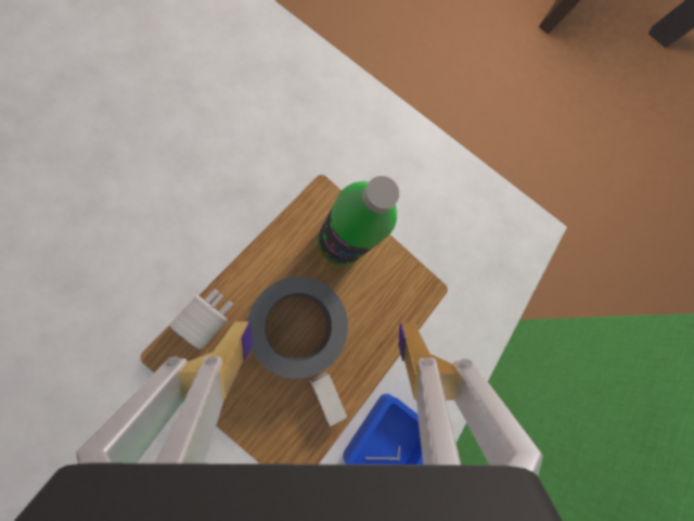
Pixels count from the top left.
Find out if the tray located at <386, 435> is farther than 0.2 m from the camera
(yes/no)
Yes
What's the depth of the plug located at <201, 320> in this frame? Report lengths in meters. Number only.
0.406
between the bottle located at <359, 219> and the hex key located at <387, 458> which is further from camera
hex key
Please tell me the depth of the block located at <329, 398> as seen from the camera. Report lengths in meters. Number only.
0.431
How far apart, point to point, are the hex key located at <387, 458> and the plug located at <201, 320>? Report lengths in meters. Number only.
0.280
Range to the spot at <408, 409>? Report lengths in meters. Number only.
0.445
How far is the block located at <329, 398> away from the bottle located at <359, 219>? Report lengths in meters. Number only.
0.221
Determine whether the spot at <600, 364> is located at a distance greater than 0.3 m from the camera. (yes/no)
Yes
